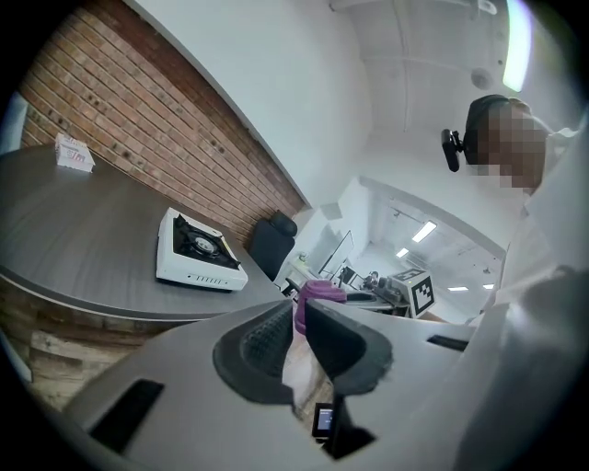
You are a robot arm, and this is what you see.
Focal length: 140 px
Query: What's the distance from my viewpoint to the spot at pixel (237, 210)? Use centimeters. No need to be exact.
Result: 110
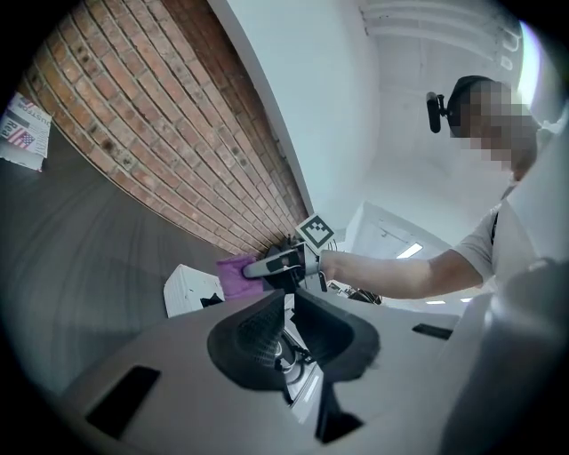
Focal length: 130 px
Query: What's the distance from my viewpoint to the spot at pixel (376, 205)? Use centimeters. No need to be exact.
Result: 150
